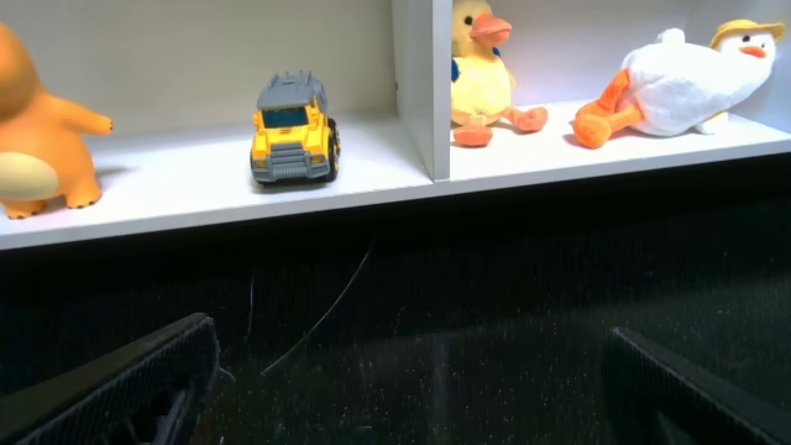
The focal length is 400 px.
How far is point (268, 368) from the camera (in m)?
0.281
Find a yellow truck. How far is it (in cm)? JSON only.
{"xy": [294, 152], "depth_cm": 29.1}
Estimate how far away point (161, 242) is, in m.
0.425
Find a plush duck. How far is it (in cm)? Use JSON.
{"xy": [682, 80], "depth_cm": 31.0}
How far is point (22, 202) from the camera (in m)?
0.285
